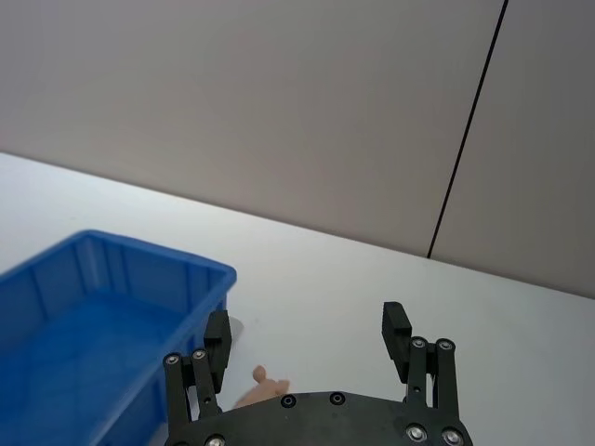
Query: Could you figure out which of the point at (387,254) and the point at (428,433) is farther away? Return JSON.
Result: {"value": "point at (387,254)"}
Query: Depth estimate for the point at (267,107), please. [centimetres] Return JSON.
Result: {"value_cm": 54.7}
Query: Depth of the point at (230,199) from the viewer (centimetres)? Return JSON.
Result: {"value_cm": 62.3}
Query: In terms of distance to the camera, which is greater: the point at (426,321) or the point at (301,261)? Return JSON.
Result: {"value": "point at (301,261)"}
